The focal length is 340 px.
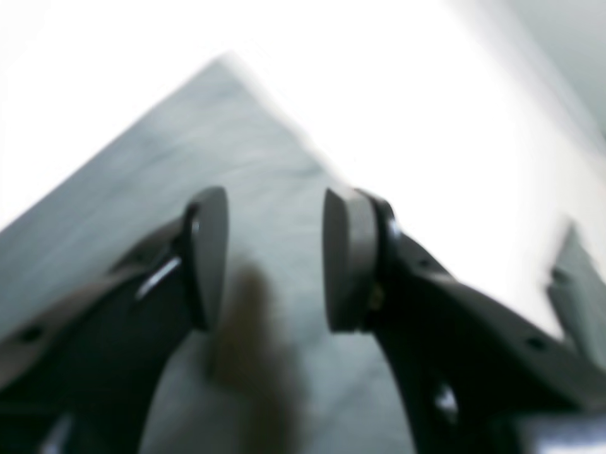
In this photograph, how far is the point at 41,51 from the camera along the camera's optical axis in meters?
0.14

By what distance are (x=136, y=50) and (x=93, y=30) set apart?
0.068 feet

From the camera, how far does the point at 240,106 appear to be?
197 millimetres

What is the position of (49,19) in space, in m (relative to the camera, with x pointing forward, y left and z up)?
(0.150, 0.117, 0.096)

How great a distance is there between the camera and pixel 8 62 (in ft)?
0.44

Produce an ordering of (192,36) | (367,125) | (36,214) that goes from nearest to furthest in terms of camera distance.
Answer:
(36,214)
(192,36)
(367,125)

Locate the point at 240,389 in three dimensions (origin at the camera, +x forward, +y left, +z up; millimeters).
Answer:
(144, 27, -70)

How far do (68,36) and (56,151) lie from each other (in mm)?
63

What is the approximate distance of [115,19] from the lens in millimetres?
166

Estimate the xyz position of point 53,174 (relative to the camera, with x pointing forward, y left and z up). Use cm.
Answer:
(12.9, 9.9, 2.1)

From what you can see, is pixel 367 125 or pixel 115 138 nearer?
pixel 115 138

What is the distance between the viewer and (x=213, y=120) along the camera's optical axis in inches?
7.20

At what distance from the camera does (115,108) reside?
0.500ft

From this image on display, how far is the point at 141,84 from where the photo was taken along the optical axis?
0.16 m

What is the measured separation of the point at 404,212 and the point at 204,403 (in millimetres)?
187

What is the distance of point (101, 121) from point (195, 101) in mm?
50

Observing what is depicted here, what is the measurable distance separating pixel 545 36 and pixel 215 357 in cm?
57.9

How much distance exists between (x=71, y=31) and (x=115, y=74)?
2.7 cm

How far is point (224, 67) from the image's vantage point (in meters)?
0.20

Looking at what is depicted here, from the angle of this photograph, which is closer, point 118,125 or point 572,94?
point 118,125

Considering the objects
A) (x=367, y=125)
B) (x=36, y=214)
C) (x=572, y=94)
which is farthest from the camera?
(x=572, y=94)

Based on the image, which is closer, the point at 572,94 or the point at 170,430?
the point at 170,430

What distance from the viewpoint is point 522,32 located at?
1.572ft
